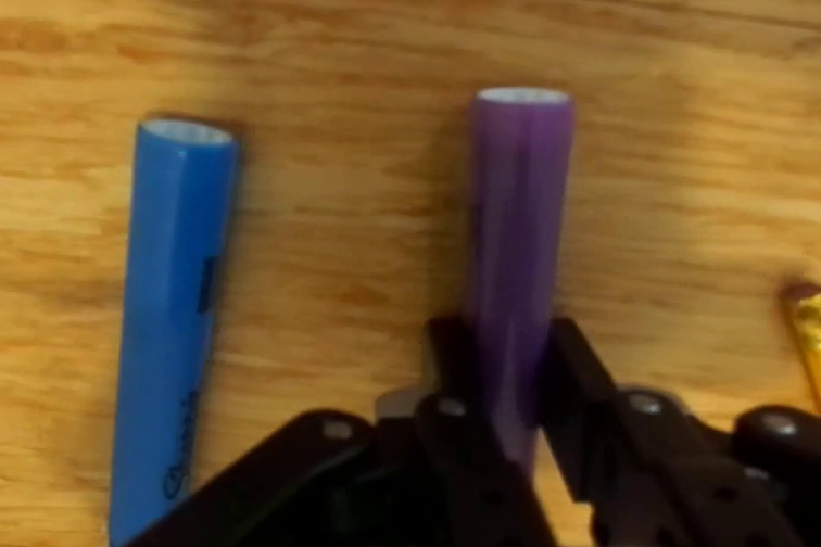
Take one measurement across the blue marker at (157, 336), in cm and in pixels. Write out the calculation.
Physical span ~ 1.7 cm
Endpoints: (121, 334), (210, 340)
Span in the image = sqrt((210 - 121)**2 + (340 - 334)**2) = 89 px
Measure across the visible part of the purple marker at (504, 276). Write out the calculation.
Physical span ~ 1.7 cm
Endpoints: (467, 273), (554, 282)
Span in the image = sqrt((554 - 467)**2 + (282 - 273)**2) = 87 px
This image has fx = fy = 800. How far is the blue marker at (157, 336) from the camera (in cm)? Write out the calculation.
Depth = focal length * physical span / span in the image = 800 * 1.7 / 89 = 15.3 cm
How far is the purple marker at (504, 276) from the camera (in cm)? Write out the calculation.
Depth = focal length * physical span / span in the image = 800 * 1.7 / 87 = 15.6 cm
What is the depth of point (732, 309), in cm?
17.0
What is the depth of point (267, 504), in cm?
10.3
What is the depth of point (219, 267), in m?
0.154
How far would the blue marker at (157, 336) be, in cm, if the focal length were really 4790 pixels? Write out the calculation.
Depth = focal length * physical span / span in the image = 4790 * 1.7 / 89 = 91.5 cm
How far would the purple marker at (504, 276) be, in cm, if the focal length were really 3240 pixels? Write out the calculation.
Depth = focal length * physical span / span in the image = 3240 * 1.7 / 87 = 63.3 cm
